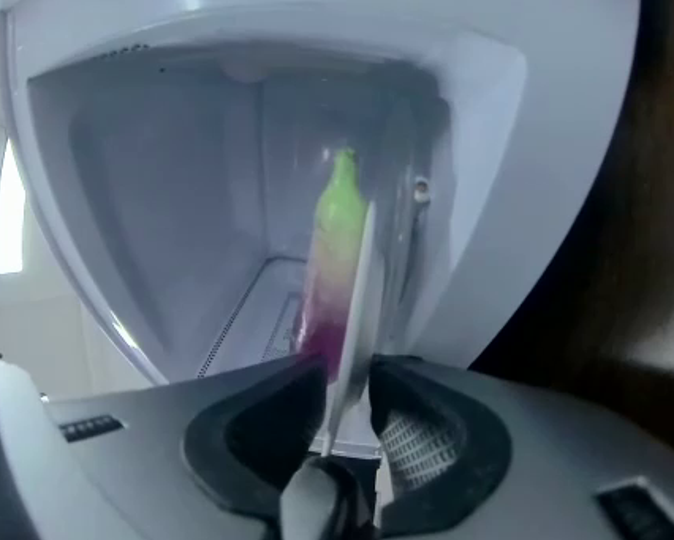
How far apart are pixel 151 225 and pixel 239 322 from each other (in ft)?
0.584

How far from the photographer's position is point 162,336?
0.167 m

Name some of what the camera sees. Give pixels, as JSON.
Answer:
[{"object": "eggplant", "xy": [334, 255]}, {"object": "plate", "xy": [358, 296]}]

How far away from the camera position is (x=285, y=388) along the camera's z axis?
0.076m

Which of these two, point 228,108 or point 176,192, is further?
point 228,108

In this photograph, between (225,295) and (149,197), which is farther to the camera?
(225,295)

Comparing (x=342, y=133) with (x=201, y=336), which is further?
(x=342, y=133)

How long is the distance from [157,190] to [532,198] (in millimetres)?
203

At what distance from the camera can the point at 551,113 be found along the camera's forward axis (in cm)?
3.4

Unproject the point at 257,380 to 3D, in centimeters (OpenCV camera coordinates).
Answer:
(-2.6, 3.6, 7.4)

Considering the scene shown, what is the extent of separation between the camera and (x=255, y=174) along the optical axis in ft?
0.951

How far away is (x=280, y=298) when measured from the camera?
349 mm

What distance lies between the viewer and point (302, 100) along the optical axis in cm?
24.0

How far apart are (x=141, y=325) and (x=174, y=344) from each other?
0.047 metres

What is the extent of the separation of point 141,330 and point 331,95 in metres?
0.292

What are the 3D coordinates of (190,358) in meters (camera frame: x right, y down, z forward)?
(-0.139, 0.087, 0.208)

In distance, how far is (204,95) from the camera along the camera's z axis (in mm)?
152

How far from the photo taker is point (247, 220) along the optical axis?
0.308 m
